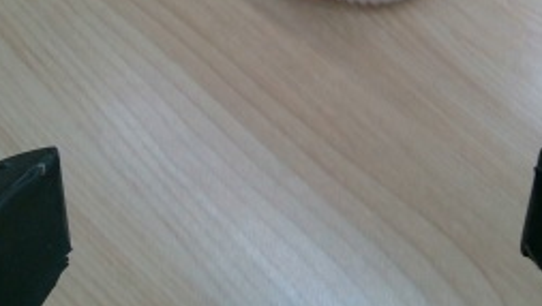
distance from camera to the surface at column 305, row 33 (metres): 0.241
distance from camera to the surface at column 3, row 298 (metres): 0.067
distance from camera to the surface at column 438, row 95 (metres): 0.227
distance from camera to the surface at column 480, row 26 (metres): 0.254
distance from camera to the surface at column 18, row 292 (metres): 0.071
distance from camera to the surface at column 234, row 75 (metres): 0.223
